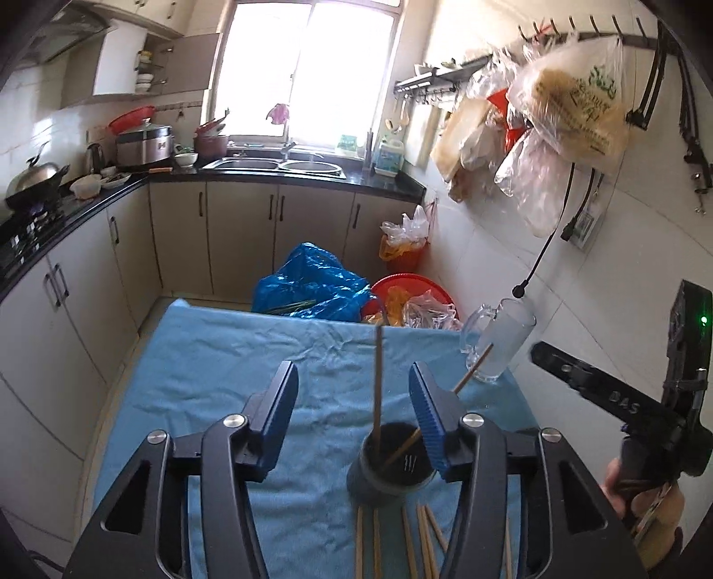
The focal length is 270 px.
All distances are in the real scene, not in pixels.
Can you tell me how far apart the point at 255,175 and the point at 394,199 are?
686 millimetres

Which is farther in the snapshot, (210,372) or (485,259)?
(485,259)

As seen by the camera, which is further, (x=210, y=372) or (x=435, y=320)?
(x=435, y=320)

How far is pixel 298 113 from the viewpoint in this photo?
1.483m

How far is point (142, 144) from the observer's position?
0.877 meters

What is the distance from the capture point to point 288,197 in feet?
4.005

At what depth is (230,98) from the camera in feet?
4.384

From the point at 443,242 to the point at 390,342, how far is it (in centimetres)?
72.2

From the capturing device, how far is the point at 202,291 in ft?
4.794

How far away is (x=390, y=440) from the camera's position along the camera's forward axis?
0.865 feet

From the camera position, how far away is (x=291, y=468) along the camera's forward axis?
11.30 inches

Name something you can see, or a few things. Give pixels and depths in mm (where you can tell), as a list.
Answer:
- shared blue cloth (214, 356): 397 mm
- glass mug (499, 343)

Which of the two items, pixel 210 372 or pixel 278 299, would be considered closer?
pixel 210 372

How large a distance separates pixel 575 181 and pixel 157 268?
1907 mm

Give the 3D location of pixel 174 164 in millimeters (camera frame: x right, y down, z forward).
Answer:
(-992, -733, 1147)

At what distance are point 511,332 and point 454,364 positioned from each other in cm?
13.5

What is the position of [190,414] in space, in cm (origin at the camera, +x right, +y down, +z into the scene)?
(-22.7, 16.3, 30.4)

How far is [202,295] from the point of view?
1477mm
